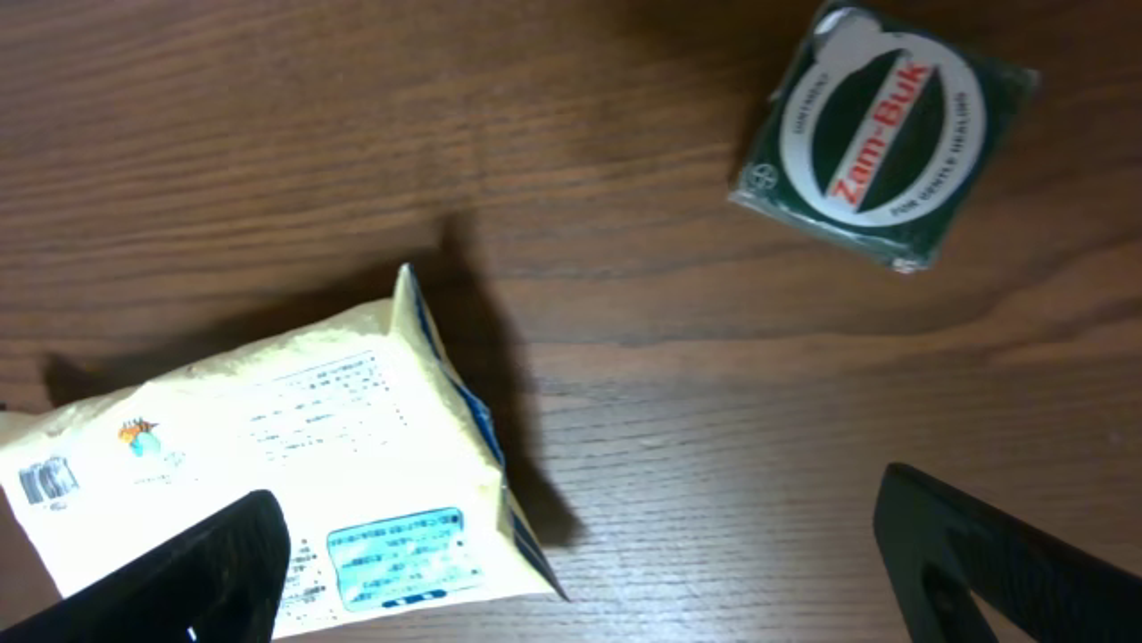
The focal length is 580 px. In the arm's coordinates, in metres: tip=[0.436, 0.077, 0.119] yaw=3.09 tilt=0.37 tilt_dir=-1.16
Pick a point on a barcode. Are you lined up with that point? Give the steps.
Barcode: at (49, 483)
Where the gripper would land: (624, 379)
Error right in the image: about -0.217 m
Error up in the image: about -0.042 m
Image right, in the arm's axes = (cos(yaw), sin(yaw)) = (cos(3.09), sin(3.09)) = (-0.999, 0.052)
Image up, in the arm's axes = (-sin(yaw), cos(yaw)) = (-0.052, -0.999)
Move = error right * image right + error up * image up = -0.217 * (-0.999, 0.052) + (-0.042) * (-0.052, -0.999) = (0.219, 0.031) m
Target = tip + move = (0.436, 0.077) + (0.219, 0.031) = (0.655, 0.108) m
Distance to move = sqrt(0.219^2 + 0.031^2) = 0.221 m
Lined up (within 0.02 m)? 0.221 >= 0.02, so no
